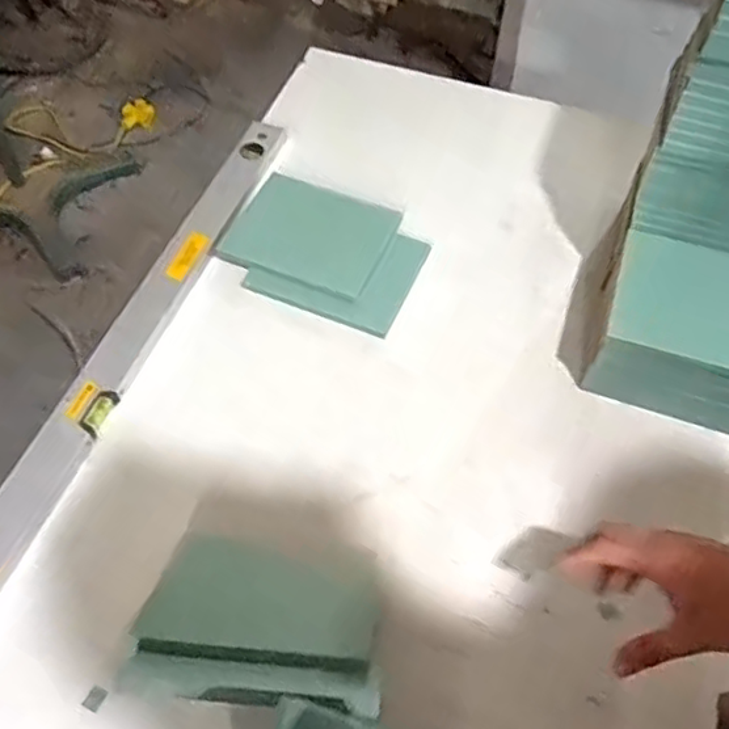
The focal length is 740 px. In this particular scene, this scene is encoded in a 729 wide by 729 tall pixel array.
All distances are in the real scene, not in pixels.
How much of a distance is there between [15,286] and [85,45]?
0.971 metres

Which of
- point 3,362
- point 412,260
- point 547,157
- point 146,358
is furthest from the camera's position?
point 3,362

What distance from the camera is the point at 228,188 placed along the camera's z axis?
1017 millimetres

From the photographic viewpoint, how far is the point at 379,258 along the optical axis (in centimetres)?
93.6

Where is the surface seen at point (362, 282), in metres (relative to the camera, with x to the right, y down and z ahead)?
(-0.002, -0.101, 0.911)

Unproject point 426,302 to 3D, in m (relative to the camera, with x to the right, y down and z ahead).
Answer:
(0.077, -0.077, 0.912)

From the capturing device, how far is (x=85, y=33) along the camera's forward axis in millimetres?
2448

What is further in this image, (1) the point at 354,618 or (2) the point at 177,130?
(2) the point at 177,130

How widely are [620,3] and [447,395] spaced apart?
52.60 inches

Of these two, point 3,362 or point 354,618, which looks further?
point 3,362

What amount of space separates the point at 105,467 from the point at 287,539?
0.209 meters

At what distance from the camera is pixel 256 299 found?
90.3cm

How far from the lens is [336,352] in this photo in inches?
34.56

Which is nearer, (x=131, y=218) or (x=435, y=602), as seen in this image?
(x=435, y=602)

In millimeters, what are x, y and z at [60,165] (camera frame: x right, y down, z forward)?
(-888, -581, 2171)

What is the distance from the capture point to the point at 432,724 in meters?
0.645

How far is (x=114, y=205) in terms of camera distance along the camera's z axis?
2163 millimetres

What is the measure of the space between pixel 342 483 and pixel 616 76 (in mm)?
1591

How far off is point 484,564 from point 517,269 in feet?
1.263

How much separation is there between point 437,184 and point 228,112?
5.716 ft

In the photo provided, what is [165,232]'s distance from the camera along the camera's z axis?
86.51 inches

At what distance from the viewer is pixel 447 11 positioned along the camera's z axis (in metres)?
2.504

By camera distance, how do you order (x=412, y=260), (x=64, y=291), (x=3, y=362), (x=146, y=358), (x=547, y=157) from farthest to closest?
1. (x=64, y=291)
2. (x=3, y=362)
3. (x=547, y=157)
4. (x=412, y=260)
5. (x=146, y=358)
